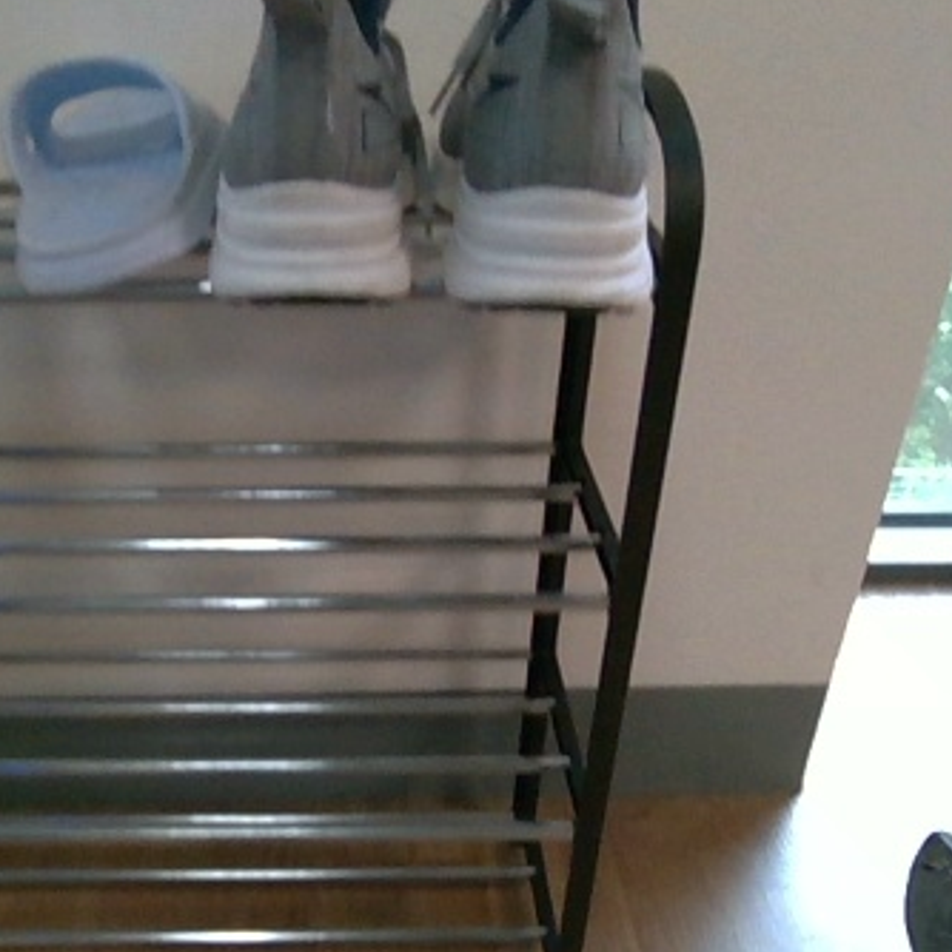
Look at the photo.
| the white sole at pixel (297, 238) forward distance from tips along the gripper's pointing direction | 17.0 in. |
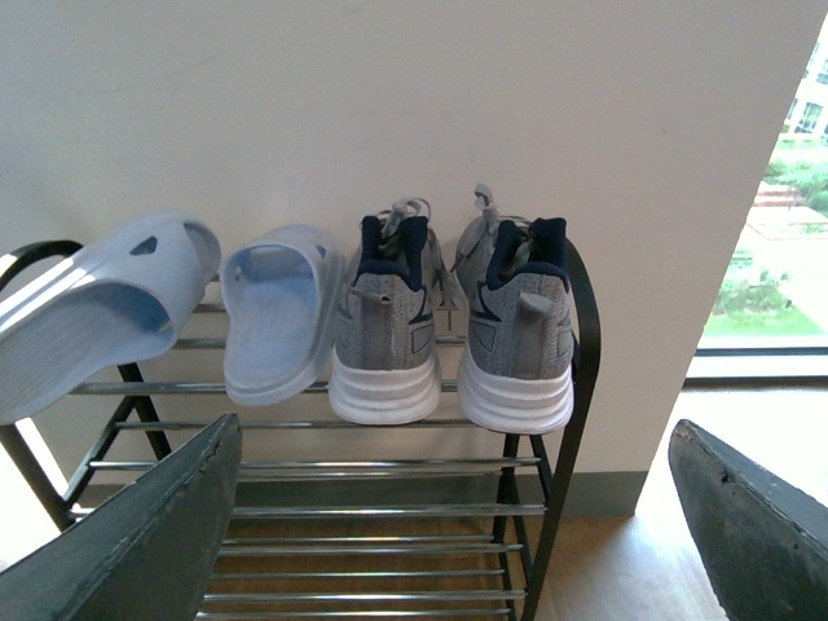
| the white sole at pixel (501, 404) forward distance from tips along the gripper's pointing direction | 7.1 in. |
